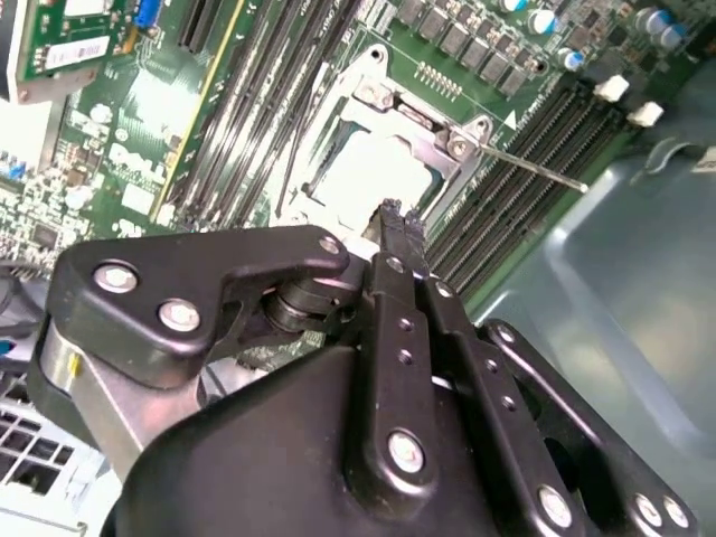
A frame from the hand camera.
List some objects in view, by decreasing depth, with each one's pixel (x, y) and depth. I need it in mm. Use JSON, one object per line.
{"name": "black memory slot", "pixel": [492, 256], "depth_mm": 232}
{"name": "black memory slot", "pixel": [195, 182], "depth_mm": 208}
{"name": "green circuit board", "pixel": [126, 139], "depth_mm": 202}
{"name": "black memory slot", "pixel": [544, 145], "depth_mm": 201}
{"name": "black memory slot", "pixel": [572, 143], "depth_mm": 200}
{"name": "black memory slot", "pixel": [561, 99], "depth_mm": 189}
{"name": "black memory slot", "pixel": [250, 84], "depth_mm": 186}
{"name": "black memory slot", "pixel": [309, 44], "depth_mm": 180}
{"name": "white plastic connector", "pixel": [649, 113], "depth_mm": 178}
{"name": "blue capacitor", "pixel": [570, 59], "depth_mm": 176}
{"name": "white plastic connector", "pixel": [611, 91], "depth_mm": 173}
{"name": "blue capacitor", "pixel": [672, 36], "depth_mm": 172}
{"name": "blue capacitor", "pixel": [651, 20], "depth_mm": 169}
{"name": "blue capacitor", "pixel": [542, 21], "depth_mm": 169}
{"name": "black memory slot", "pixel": [199, 19], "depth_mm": 168}
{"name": "green motherboard", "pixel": [191, 119], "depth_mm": 166}
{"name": "green circuit board", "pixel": [62, 35], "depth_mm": 129}

